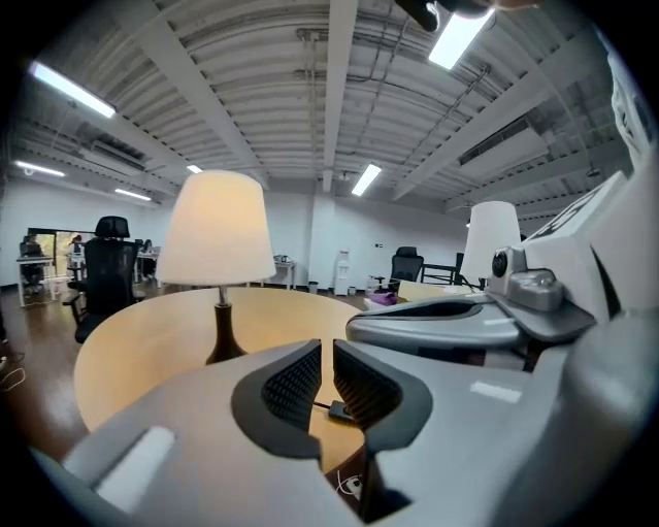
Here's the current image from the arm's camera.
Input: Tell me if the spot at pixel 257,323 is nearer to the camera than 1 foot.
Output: no
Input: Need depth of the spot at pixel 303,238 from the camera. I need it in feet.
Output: about 13.7 feet
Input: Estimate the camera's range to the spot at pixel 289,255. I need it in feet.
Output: about 13.7 feet
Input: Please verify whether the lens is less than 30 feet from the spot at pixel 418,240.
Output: yes
